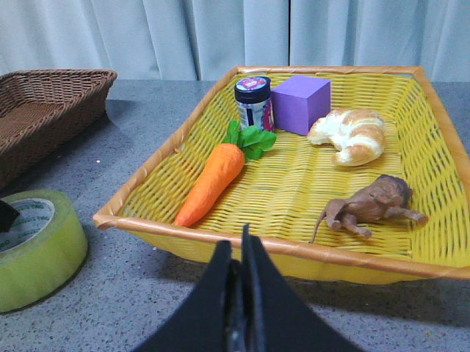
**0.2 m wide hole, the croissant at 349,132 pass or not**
Yep

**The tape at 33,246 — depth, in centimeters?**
I'd say 30.5 cm.

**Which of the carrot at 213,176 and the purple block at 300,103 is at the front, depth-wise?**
I'd say the carrot.

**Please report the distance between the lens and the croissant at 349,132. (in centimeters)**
43.8 cm.

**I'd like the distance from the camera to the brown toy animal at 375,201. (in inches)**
Approximately 13.1 in.

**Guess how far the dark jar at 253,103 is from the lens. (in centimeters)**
About 46.9 cm.

